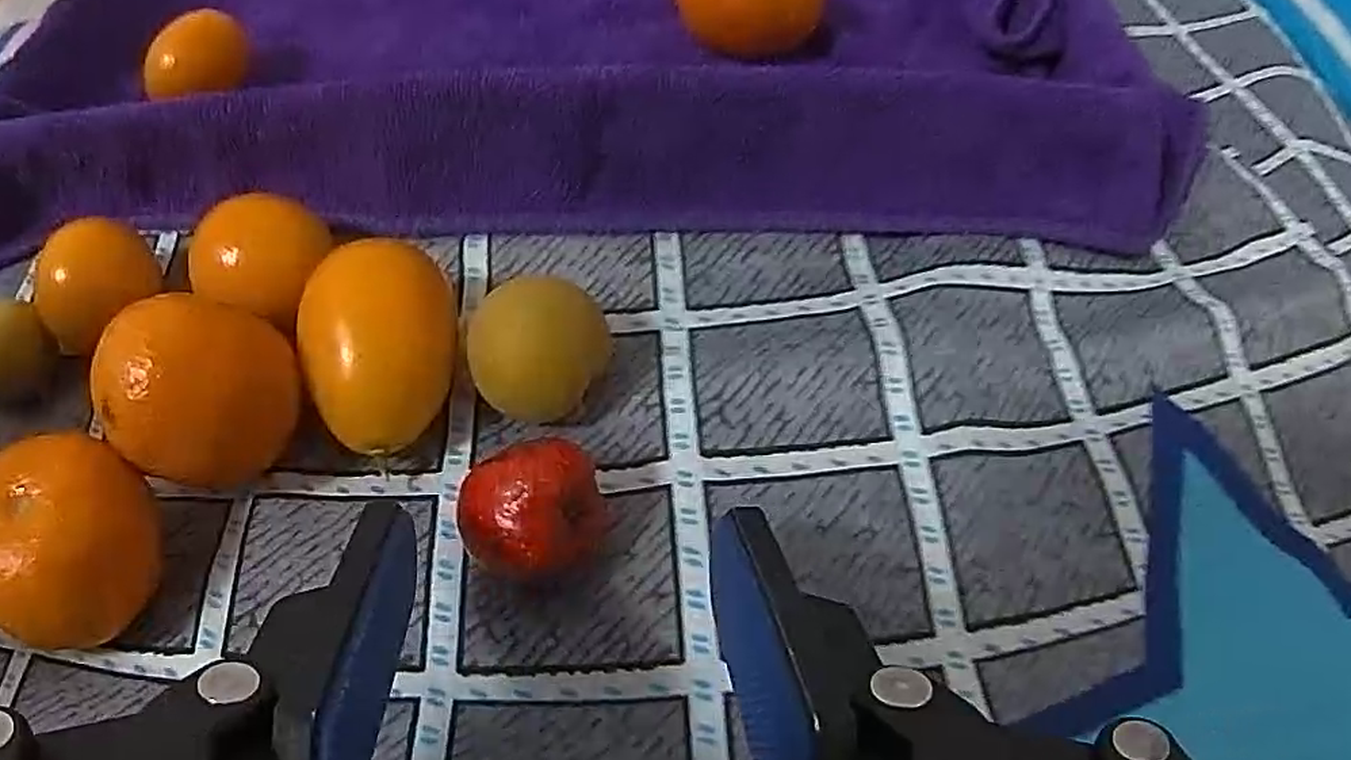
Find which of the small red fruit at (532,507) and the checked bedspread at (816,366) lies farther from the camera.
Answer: The checked bedspread
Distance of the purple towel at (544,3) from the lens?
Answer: 25 cm
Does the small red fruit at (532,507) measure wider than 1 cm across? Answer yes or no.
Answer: Yes
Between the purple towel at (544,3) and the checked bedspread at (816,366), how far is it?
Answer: 16 cm
